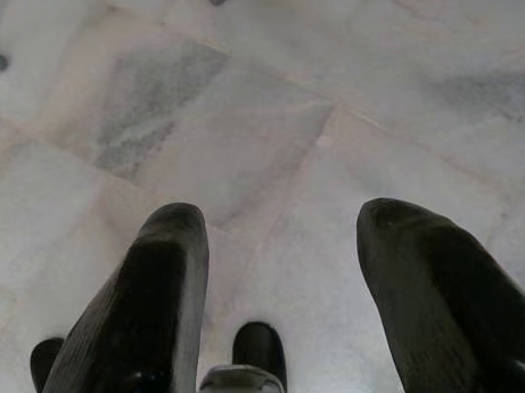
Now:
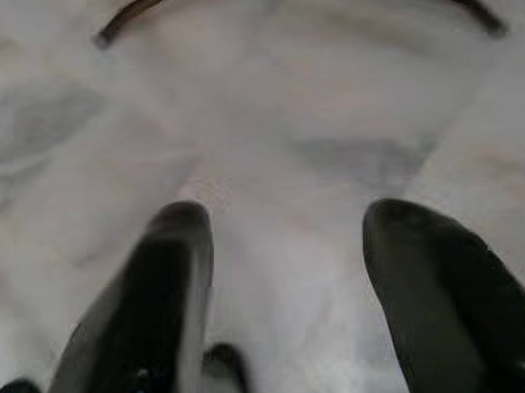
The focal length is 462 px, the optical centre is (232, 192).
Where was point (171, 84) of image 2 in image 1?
[290, 36]
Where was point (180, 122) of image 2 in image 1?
[306, 73]
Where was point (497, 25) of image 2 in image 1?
out of view
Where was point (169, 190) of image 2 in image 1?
[305, 142]
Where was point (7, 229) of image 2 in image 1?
[143, 193]
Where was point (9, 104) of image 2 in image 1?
[124, 70]
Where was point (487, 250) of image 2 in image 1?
on the gripper
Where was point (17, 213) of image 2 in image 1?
[151, 177]
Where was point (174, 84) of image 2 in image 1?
[294, 36]
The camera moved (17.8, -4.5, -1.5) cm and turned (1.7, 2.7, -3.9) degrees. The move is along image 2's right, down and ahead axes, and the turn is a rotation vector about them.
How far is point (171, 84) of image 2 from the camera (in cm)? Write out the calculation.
In image 1: (290, 36)
Lens distortion: small
With the camera's turn undone = (290, 36) rotated by (-1.7, -2.7, 3.9) degrees = (277, 55)
Disparity in x = 277 - 171 = 106 px
Pixels from centre = 277 - 232 = 45 px
Depth = (focal length * move right - pixels from centre * move ahead) / disparity = (462 * 17.8 - 45 * (-1.5)) / 106 = (8223.6 - (-67.5)) / 106 = 8291.1 / 106 = 78.2 cm
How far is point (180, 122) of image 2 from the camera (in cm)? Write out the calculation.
In image 1: (306, 73)
Lens distortion: small
With the camera's turn undone = (306, 73) rotated by (-1.7, -2.7, 3.9) degrees = (291, 93)
Disparity in x = 291 - 180 = 111 px
Pixels from centre = 291 - 232 = 59 px
Depth = (focal length * move right - pixels from centre * move ahead) / disparity = (462 * 17.8 - 59 * (-1.5)) / 111 = (8223.6 - (-88.5)) / 111 = 8312.1 / 111 = 74.9 cm
